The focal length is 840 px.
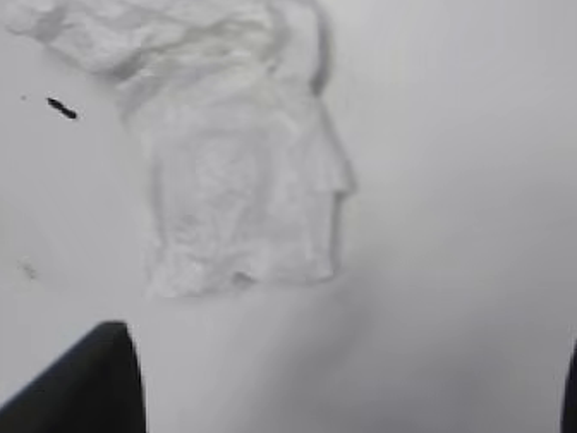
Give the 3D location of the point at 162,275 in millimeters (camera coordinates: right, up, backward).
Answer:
(-35, -17, -239)

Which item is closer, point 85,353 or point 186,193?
point 85,353

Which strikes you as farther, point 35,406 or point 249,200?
point 249,200

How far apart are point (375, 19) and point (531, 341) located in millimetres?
96

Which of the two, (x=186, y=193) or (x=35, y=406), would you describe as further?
(x=186, y=193)

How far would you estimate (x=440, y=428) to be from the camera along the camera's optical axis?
0.755ft

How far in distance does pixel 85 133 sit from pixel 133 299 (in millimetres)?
48

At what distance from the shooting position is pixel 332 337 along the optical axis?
233mm

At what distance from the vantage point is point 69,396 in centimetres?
9.8

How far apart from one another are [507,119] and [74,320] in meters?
0.13

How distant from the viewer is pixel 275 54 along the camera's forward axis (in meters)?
0.23

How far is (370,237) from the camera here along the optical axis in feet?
0.75

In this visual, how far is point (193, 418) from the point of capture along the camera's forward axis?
243mm

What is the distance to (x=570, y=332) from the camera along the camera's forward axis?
221 mm

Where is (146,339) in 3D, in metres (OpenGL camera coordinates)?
(-0.040, -0.035, -0.243)

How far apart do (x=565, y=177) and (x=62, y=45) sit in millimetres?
142

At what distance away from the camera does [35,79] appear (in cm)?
24.2

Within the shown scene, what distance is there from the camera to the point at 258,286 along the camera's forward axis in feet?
0.77

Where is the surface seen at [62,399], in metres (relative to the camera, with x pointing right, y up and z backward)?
(-0.025, -0.020, -0.097)

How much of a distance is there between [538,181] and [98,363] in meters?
0.15
